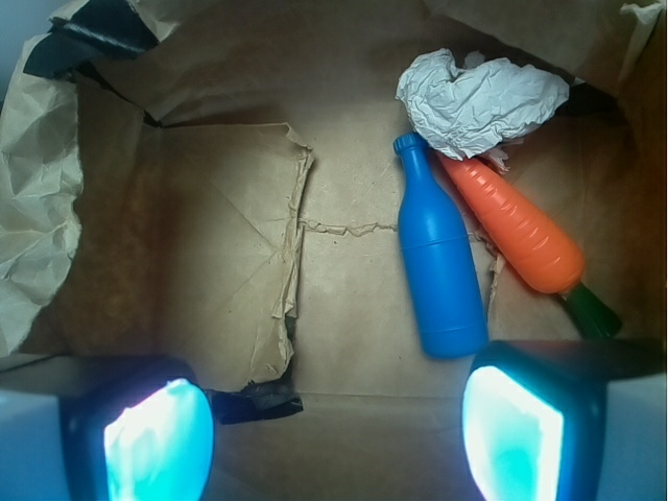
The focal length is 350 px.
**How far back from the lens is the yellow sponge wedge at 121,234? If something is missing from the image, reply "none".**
none

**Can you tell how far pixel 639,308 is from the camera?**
Roughly 15.0 cm.

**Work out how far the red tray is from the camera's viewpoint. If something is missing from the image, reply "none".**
none

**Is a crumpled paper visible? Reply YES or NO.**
YES.

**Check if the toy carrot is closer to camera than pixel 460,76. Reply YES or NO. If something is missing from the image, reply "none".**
NO.

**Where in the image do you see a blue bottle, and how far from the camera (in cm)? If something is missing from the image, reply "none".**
440,261, 15.8 cm

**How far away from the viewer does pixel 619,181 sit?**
Roughly 15.9 cm.

